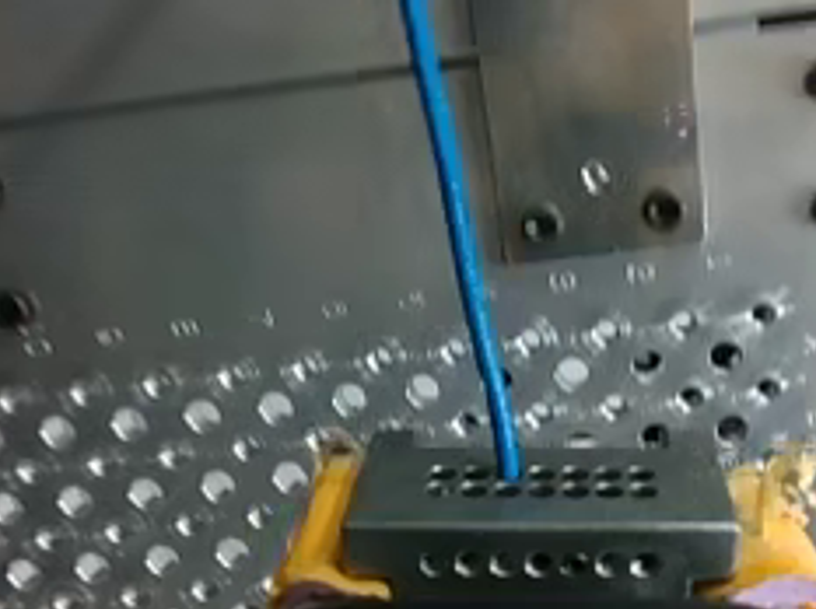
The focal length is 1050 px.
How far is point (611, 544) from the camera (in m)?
0.114
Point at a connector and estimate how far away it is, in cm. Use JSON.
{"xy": [530, 523], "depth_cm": 11.4}
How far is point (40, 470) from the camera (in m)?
0.293
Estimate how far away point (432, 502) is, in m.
0.119
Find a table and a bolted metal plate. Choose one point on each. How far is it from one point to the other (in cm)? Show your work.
Table: pixel (61, 456), depth ≈ 28.9 cm
Bolted metal plate: pixel (586, 106), depth ≈ 25.6 cm
Offset across the image ≈ 16.7 cm
Depth offset = 28.9 - 25.6 = 3.3 cm
Total distance = √(offset across the image² + depth offset²) = √(16.7² + 3.3²) = 17.0 cm
